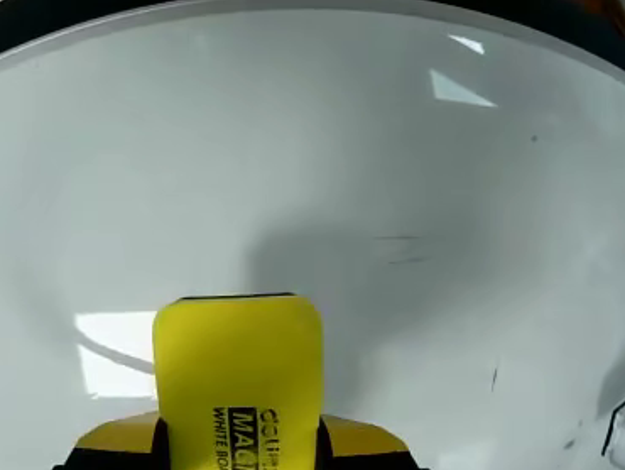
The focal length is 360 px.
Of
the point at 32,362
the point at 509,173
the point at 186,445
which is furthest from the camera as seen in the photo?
the point at 509,173

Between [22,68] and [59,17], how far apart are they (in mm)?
42

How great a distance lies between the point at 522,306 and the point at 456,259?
0.207 feet

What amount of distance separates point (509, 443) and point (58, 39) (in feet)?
1.344

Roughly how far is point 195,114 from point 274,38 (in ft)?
0.207

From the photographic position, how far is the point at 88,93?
0.530 ft

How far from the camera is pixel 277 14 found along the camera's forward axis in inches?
7.01

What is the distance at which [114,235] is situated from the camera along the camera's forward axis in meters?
0.162

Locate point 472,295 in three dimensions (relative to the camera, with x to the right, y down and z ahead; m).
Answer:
(0.094, 0.032, 0.191)

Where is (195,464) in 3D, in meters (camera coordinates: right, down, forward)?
(-0.031, 0.065, 0.081)

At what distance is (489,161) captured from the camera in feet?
0.637

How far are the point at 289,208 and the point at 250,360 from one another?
0.320 feet

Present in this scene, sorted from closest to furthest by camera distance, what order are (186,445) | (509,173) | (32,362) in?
(186,445) → (32,362) → (509,173)

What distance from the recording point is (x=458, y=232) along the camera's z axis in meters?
0.190

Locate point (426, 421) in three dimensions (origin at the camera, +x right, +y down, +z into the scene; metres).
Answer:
(0.074, 0.108, 0.186)

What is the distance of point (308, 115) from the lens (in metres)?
0.179

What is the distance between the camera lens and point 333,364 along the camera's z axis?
17.8 centimetres

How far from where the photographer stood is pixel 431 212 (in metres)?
0.187

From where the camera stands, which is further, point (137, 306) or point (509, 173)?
point (509, 173)

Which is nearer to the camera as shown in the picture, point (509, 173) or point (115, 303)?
point (115, 303)

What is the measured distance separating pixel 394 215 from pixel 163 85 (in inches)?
5.54

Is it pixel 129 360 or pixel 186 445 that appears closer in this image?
pixel 186 445

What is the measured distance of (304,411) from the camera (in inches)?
3.56
